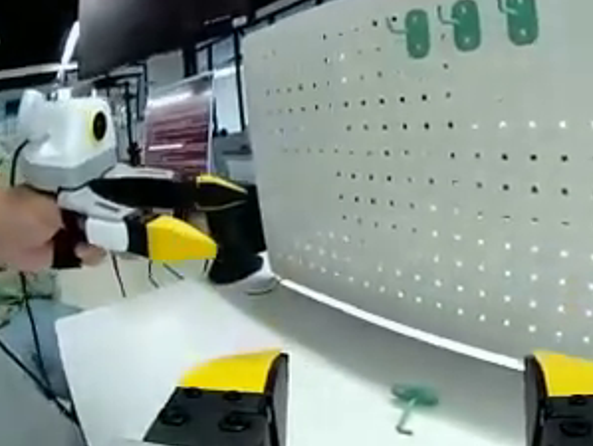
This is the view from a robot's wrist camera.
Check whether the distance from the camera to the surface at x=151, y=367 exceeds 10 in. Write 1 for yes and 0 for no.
1

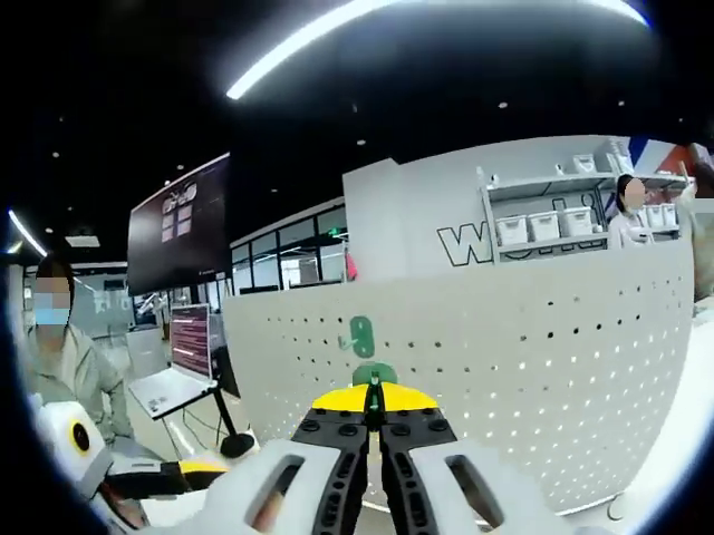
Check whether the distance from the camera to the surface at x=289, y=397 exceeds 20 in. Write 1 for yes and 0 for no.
0

